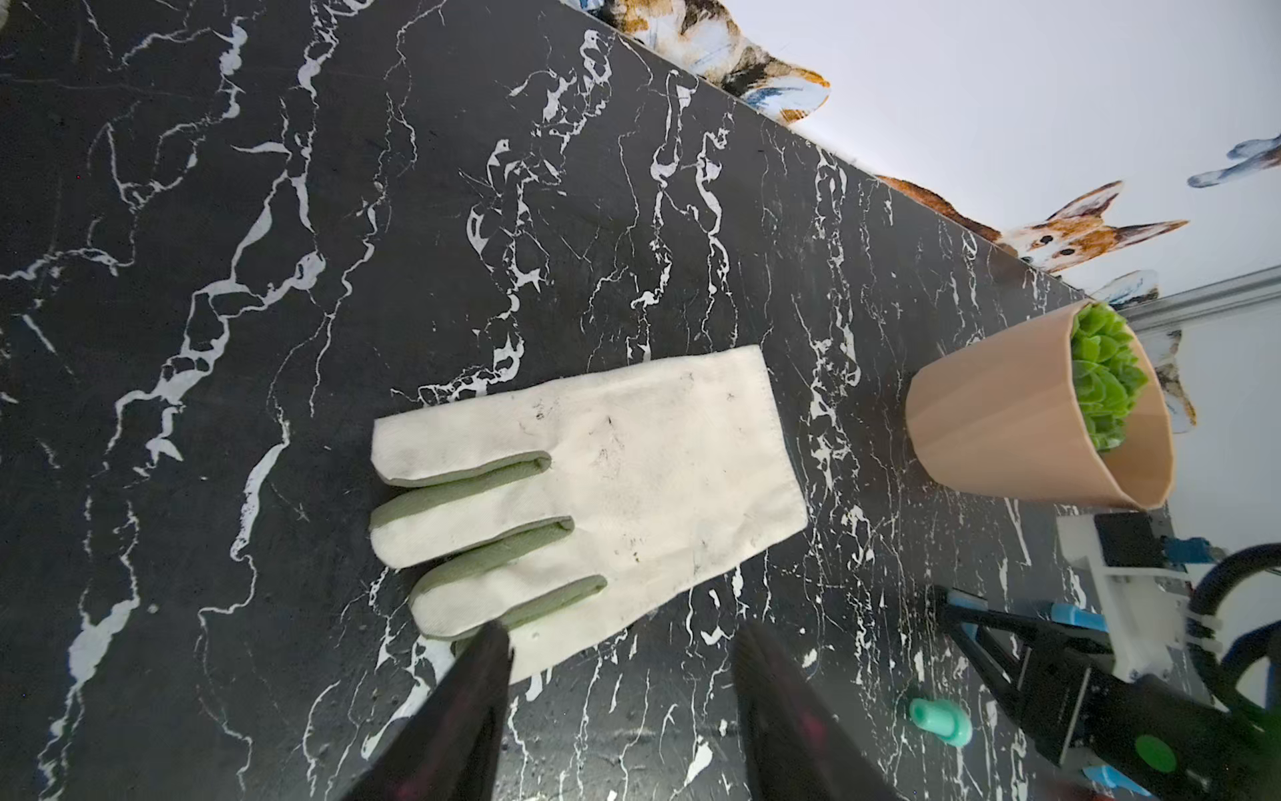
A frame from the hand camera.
how long is the glove actually, not in the image
a: 2.7 inches
b: 6.5 inches
c: 10.1 inches
d: 4.1 inches
c
